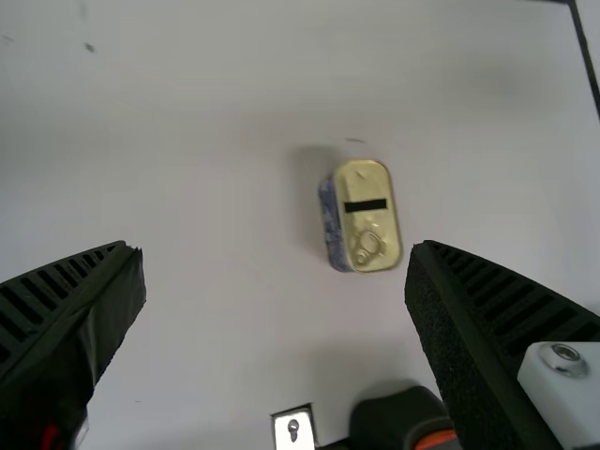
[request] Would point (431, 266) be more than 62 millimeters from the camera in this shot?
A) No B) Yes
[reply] B
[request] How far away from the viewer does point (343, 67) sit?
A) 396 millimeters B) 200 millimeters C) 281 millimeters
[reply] A
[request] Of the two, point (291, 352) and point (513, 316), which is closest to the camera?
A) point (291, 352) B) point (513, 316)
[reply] B
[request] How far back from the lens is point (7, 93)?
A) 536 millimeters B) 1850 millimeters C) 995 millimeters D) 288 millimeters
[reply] D
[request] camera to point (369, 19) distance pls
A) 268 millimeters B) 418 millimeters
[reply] B
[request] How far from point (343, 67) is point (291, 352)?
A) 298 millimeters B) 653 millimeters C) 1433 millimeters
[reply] A
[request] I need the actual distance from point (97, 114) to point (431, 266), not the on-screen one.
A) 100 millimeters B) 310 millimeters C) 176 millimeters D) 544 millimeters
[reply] B
